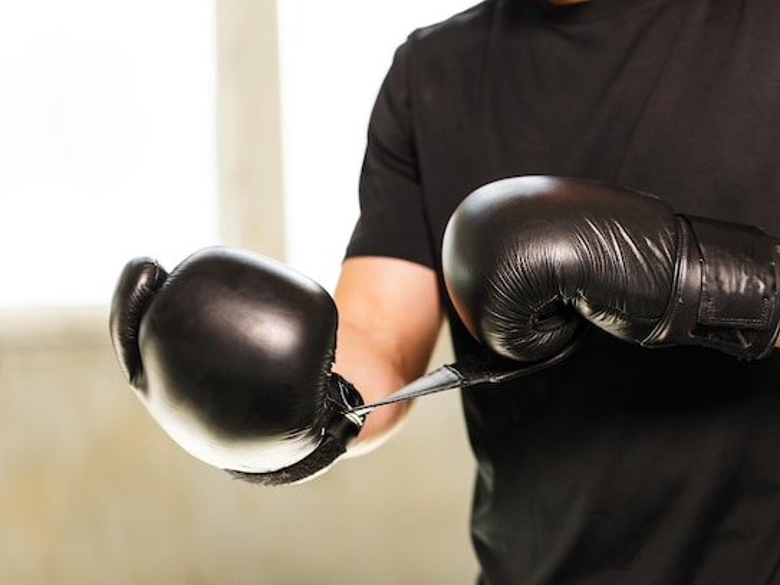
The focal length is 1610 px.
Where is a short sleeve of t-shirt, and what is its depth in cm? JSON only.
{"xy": [392, 180], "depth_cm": 160.3}
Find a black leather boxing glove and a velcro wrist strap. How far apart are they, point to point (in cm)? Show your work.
Black leather boxing glove: pixel (609, 270), depth ≈ 122.1 cm
Velcro wrist strap: pixel (726, 289), depth ≈ 121.7 cm
Offset across the image ≈ 8.9 cm
Depth offset = 122.1 − 121.7 = 0.4 cm
Straight-line distance = √(offset across the image² + depth offset²) = √(8.9² + 0.4²) = 8.9 cm
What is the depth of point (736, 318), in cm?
122.5
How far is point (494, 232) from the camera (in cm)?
123.0
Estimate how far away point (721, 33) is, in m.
1.44
